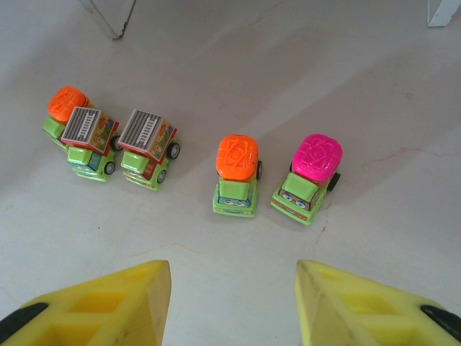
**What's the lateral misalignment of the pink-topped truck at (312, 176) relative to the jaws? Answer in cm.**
right: 4.6 cm

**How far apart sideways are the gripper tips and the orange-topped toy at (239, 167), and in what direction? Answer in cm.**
right: 0.4 cm

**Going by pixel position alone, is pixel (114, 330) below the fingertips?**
yes

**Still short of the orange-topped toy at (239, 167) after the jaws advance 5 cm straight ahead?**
yes

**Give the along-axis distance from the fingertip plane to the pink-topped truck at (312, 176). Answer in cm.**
7.7 cm

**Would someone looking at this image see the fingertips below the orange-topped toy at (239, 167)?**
yes

